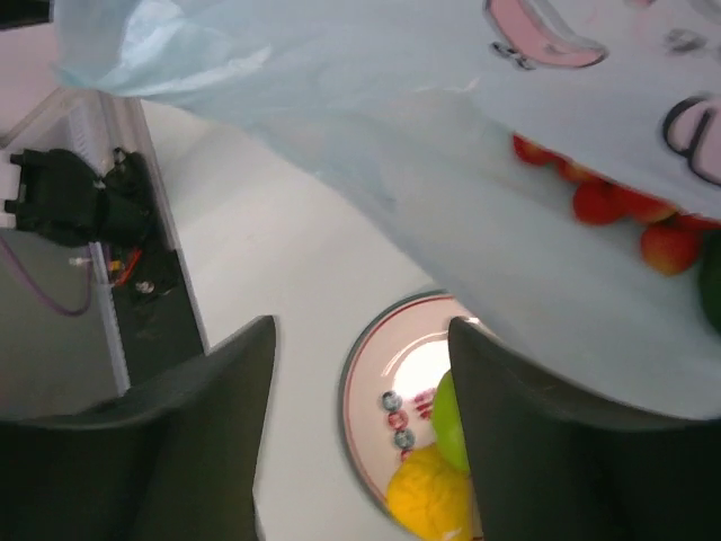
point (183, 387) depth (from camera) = 89 millimetres.
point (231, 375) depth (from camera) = 105 millimetres.
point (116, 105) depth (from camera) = 623 millimetres.
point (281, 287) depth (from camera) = 464 millimetres.
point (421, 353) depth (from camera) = 392 millimetres.
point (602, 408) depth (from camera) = 78 millimetres.
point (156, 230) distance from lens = 544 millimetres.
